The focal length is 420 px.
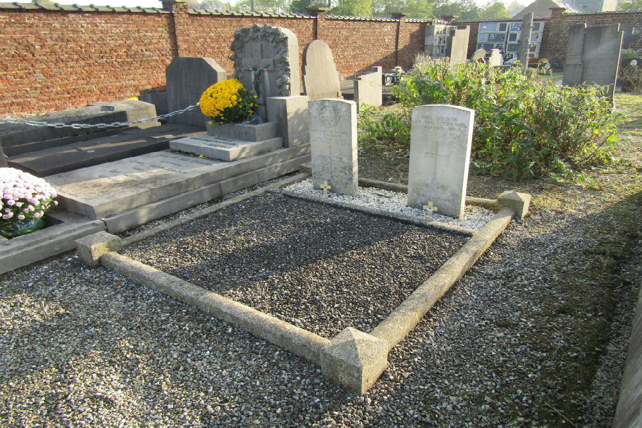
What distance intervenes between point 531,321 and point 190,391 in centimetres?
237

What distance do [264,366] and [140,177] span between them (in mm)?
3825

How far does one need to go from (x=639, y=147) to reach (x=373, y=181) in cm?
488

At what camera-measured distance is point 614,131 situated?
18.9 ft

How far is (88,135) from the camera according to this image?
770 centimetres

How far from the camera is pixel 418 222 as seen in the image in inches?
179

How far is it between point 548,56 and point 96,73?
22.5 metres

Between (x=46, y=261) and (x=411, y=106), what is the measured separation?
5.80 meters

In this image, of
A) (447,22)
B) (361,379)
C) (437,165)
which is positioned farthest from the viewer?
(447,22)

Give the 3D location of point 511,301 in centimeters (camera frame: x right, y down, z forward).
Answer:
(148, 68, 327)

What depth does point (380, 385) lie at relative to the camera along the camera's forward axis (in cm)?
254

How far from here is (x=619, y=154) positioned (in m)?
6.71

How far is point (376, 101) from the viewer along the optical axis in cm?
1143

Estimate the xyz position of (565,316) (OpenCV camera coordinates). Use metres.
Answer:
(1.77, 0.74, 3.05)

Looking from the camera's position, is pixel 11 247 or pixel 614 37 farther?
pixel 614 37

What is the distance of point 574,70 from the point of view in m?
10.2

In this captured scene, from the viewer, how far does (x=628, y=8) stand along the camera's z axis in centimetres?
4128

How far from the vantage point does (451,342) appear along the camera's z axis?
113 inches

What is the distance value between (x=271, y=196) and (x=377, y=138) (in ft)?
9.44

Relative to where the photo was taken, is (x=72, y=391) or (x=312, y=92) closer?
(x=72, y=391)

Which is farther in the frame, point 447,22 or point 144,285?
point 447,22

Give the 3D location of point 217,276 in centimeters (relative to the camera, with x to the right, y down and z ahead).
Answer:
(-91, 55, 371)

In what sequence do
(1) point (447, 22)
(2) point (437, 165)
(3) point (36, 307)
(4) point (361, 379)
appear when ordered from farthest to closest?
(1) point (447, 22)
(2) point (437, 165)
(3) point (36, 307)
(4) point (361, 379)
